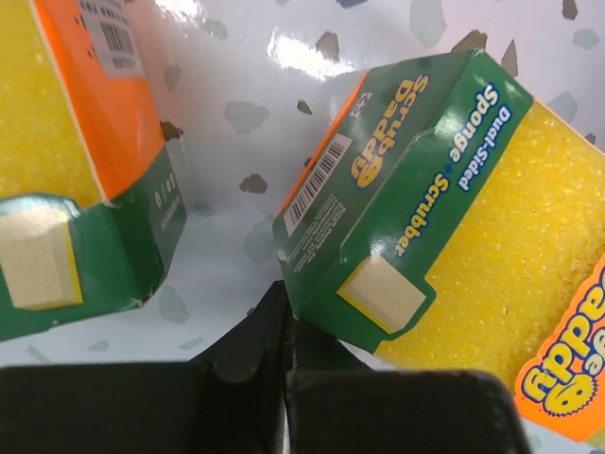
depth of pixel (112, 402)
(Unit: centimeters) 3.2 cm
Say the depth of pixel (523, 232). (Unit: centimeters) 8.8 cm
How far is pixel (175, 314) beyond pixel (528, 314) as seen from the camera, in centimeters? 5.7 cm
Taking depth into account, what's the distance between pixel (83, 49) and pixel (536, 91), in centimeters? 15.8 cm
